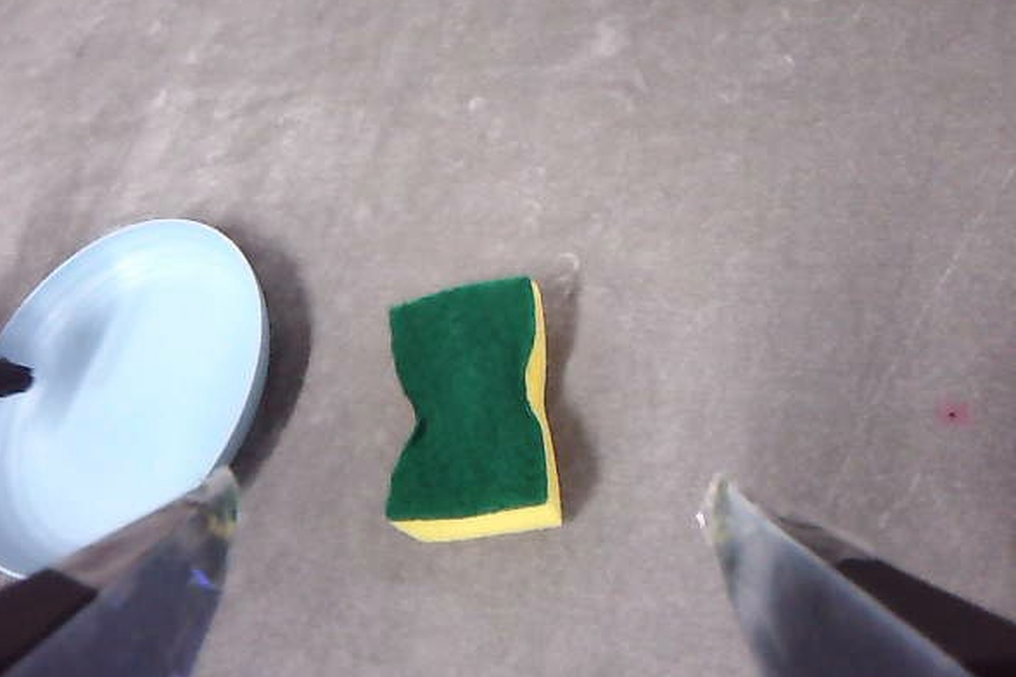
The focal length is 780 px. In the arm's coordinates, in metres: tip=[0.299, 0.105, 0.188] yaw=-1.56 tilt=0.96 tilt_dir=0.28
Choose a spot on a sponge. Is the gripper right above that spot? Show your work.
Sponge: at (474, 404)
Where the gripper would land: (652, 662)
Offset right in the image ≈ -0.053 m
Offset up in the image ≈ 0.093 m
Image right, in the arm's axes = (cos(yaw), sin(yaw)) = (cos(-1.56), sin(-1.56)) = (0.011, -1.000)
Image up, in the arm's axes = (-sin(yaw), cos(yaw)) = (1.000, 0.011)
Move = offset right * image right + offset up * image up = -0.053 * (0.011, -1.000) + 0.093 * (1.000, 0.011) = (0.092, 0.054) m
New position = tip + move = (0.299, 0.105) + (0.092, 0.054) = (0.391, 0.159) m
Distance to move = sqrt(0.092^2 + 0.054^2) = 0.107 m
Lined up (within 0.02 m)? 0.107 >= 0.02, so no
